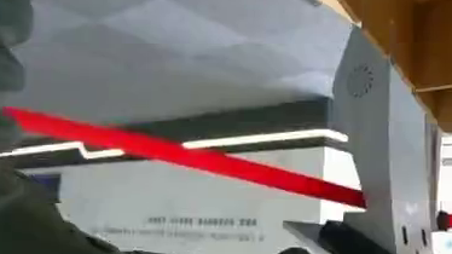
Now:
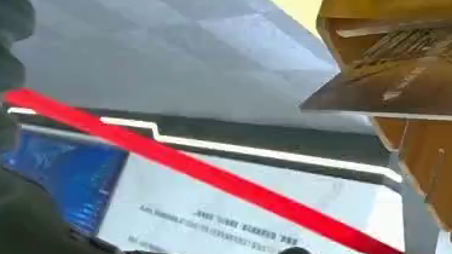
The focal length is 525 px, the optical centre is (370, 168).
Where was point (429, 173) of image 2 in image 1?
[360, 0]
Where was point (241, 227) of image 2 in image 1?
[196, 222]
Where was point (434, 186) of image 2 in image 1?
[366, 12]
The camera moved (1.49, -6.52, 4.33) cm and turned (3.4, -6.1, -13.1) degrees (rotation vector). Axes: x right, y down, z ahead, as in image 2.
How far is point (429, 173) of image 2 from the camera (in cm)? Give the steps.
In image 1: (360, 0)
Lens distortion: small
With the camera's turn undone = (360, 0) rotated by (-3.4, 6.1, 13.1) degrees = (450, 41)
Shift in y = 41 - 173 = -132 px
Pixels from centre = 41 - 168 = -127 px
Depth = (focal length · move down - pixels from centre · move ahead) / shift = (525 · (-6.52) - (-127) · 4.33) / (-132) = (-3423 - (-549.91)) / (-132) = -2873.09 / (-132) = 21.8 cm
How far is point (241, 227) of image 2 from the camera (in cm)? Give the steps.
In image 1: (196, 222)
Lens distortion: small
With the camera's turn undone = (196, 222) rotated by (-3.4, 6.1, 13.1) degrees = (244, 218)
Shift in y = 218 - 227 = -9 px, too small to triangulate
Estimated depth ≈ 380.7 cm
